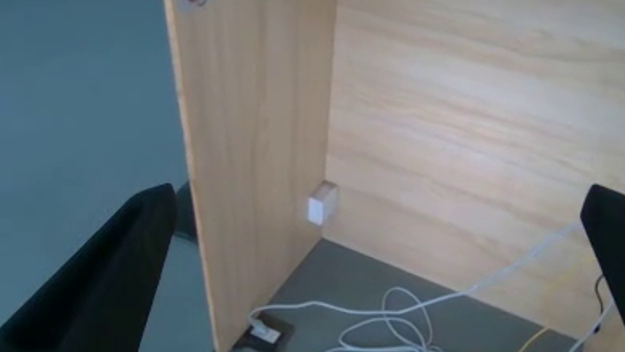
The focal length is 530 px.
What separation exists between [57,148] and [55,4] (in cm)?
97.2

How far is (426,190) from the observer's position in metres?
1.208

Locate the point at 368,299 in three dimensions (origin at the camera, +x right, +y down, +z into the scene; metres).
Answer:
(0.144, 0.310, 1.296)

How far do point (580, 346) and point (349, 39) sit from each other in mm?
881

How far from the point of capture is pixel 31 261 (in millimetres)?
1425

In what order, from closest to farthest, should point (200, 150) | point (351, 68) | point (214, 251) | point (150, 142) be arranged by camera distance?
point (200, 150)
point (214, 251)
point (351, 68)
point (150, 142)

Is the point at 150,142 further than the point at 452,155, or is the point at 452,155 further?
the point at 150,142

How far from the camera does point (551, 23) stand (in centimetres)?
91.3

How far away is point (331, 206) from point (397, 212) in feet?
0.548

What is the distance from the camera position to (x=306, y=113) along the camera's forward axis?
1.118 meters

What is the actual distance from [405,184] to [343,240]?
281 millimetres

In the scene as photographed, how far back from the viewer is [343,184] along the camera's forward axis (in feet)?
4.306

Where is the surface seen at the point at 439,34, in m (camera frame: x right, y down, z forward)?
(0.243, -0.265, 1.013)

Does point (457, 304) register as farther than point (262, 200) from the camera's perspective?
Yes

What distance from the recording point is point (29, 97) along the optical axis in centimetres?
195.0

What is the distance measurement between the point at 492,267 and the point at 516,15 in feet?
1.943

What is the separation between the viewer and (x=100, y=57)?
83.21 inches

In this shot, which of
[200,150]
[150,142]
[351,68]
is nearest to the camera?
[200,150]

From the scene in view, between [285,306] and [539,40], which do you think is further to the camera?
[285,306]

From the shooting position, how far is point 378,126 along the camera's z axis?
117.9 cm

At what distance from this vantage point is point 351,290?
1.318 meters

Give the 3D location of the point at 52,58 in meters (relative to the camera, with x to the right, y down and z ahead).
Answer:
(-0.978, -0.438, 2.114)

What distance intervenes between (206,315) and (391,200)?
52.8cm
